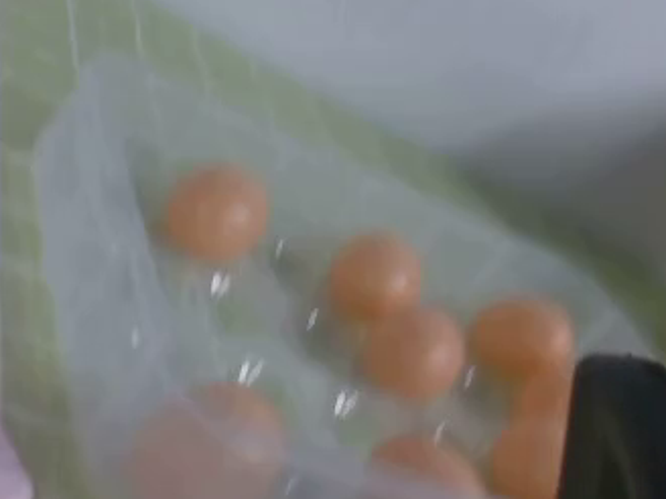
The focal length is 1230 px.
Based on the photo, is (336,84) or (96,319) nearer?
(96,319)

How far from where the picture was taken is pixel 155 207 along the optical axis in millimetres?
533

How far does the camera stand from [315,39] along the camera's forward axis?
85.8cm

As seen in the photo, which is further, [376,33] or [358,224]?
[376,33]

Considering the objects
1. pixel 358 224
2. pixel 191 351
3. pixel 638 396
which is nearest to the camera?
pixel 638 396

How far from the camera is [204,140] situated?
1.817ft

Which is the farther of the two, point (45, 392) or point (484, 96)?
point (484, 96)

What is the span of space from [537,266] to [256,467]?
31.1 centimetres

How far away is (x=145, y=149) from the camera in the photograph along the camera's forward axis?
1.800ft

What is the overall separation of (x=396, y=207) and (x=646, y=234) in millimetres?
490

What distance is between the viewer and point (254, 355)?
0.50m

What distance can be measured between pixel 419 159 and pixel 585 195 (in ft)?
0.56

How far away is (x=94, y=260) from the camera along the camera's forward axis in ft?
1.36

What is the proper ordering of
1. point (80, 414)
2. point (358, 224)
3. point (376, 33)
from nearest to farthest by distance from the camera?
point (80, 414)
point (358, 224)
point (376, 33)

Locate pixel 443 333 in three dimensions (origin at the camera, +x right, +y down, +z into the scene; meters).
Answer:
(0.049, 0.037, 0.562)

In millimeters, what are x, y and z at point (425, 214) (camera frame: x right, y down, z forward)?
(45, -17, 609)

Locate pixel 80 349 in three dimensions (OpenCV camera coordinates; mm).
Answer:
(-84, 34, 407)

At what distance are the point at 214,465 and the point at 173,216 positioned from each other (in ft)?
0.59

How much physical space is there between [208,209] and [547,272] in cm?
20.9

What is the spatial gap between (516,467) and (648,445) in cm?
43.0

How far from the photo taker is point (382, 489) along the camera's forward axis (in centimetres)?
38.3

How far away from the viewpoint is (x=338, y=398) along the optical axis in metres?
0.52

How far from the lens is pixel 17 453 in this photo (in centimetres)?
37.6
